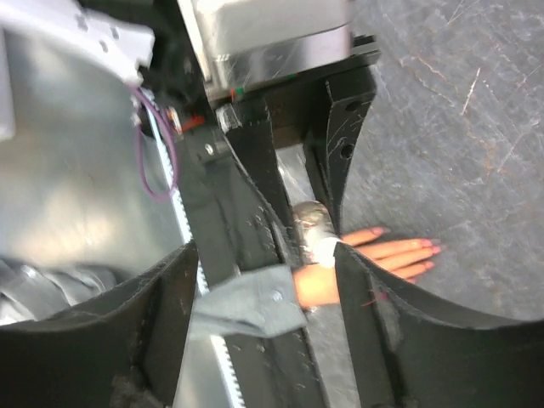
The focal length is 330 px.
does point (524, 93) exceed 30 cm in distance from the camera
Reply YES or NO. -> YES
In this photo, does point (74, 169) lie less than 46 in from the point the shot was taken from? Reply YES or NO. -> YES
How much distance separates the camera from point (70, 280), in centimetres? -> 48.0
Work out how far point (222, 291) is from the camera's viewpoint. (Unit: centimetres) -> 45.5
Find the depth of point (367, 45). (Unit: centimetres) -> 14.6
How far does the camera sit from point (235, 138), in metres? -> 0.146
